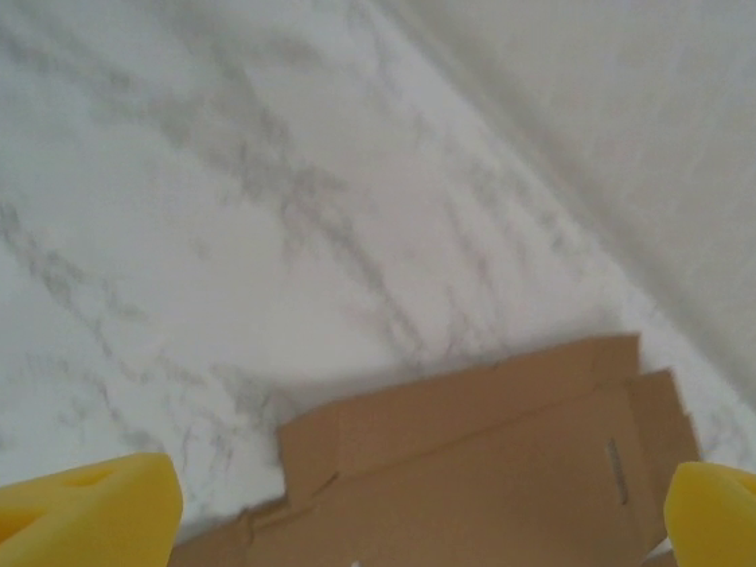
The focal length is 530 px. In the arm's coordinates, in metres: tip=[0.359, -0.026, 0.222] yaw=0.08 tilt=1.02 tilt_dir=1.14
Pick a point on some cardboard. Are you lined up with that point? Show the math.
Cardboard: pixel (476, 505)
Where the gripper would land if lowered straight down: (155, 488)
Offset right in the image ≈ 0.212 m
Offset up in the image ≈ -0.008 m
Image right, in the arm's axes = (cos(yaw), sin(yaw)) = (cos(0.08), sin(0.08)) = (0.997, 0.080)
Image up, in the arm's axes = (-sin(yaw), cos(yaw)) = (-0.080, 0.997)
Move = offset right · image right + offset up · image up = 0.212 · (0.997, 0.080) + (-0.008) · (-0.080, 0.997) = (0.212, 0.009) m
New position = tip + move = (0.359, -0.026) + (0.212, 0.009) = (0.571, -0.017) m
Distance to move = √(0.212² + 0.009²) = 0.212 m
Lined up (within 0.02 m)? 0.212 ≥ 0.02, so no
